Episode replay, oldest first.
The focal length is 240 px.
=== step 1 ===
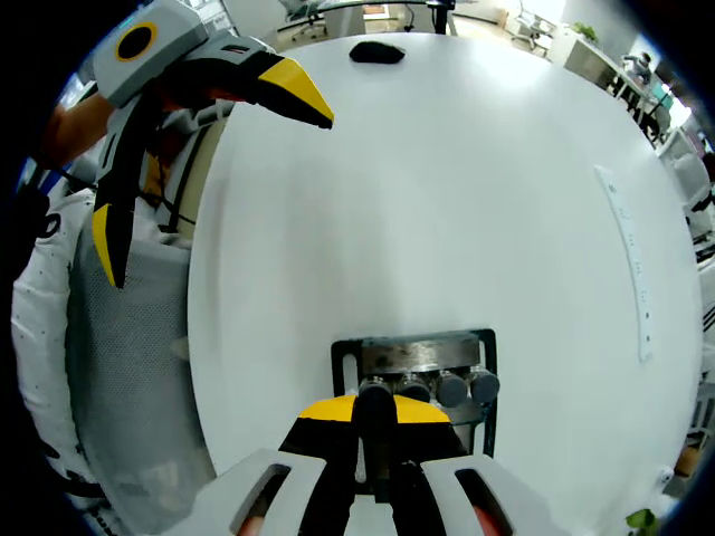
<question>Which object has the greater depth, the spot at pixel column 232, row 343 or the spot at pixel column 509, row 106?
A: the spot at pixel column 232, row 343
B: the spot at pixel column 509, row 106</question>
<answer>B</answer>
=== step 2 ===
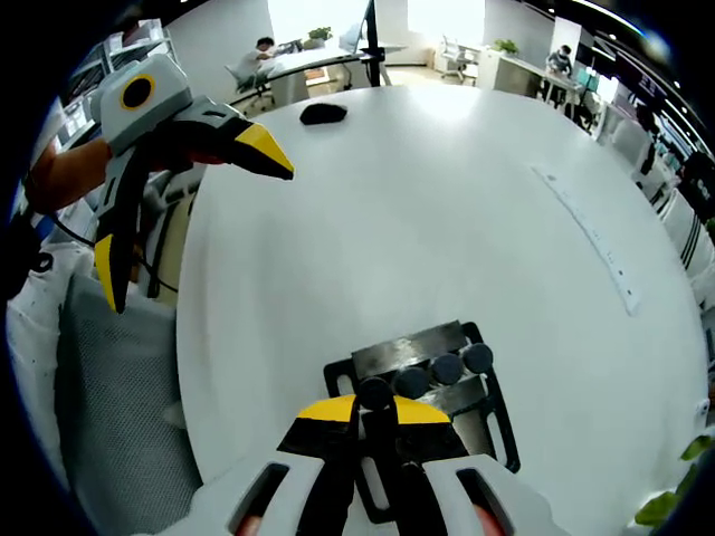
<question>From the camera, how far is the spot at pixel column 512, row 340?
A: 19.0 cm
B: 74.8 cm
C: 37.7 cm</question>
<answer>A</answer>
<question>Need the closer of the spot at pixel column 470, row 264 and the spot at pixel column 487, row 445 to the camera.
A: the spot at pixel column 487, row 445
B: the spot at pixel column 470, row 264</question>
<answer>A</answer>
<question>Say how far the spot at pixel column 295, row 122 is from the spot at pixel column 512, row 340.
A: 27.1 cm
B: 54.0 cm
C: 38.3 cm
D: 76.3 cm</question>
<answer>B</answer>
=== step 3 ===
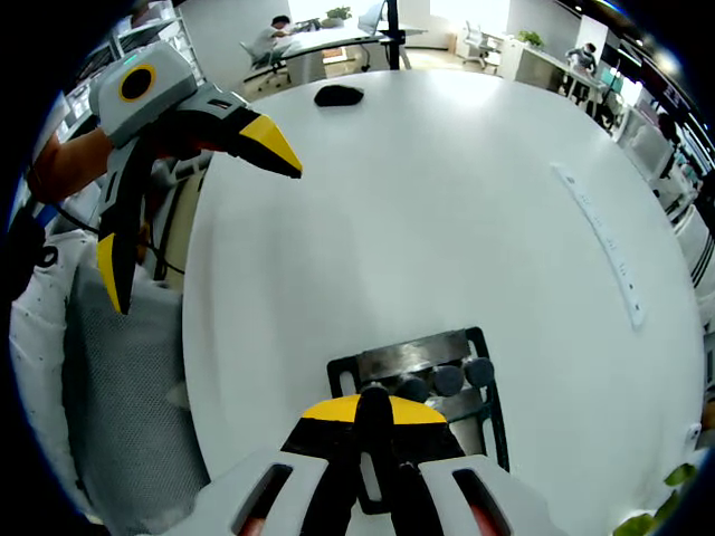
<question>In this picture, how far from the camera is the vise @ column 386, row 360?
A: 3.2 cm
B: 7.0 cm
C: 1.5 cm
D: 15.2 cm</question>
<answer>D</answer>
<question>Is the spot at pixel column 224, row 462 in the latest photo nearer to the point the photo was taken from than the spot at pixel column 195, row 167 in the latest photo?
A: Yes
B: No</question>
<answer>A</answer>
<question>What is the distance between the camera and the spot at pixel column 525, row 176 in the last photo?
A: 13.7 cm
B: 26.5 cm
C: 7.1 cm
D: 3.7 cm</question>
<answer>B</answer>
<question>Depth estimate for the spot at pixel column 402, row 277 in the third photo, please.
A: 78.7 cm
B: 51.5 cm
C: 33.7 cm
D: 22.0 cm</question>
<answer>D</answer>
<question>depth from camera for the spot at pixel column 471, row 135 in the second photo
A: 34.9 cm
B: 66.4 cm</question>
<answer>A</answer>
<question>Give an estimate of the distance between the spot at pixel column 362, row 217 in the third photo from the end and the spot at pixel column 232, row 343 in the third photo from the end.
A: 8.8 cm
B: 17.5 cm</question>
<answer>B</answer>
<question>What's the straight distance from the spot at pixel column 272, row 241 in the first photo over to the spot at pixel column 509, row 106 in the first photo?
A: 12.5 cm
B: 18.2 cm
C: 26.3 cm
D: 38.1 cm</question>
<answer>D</answer>
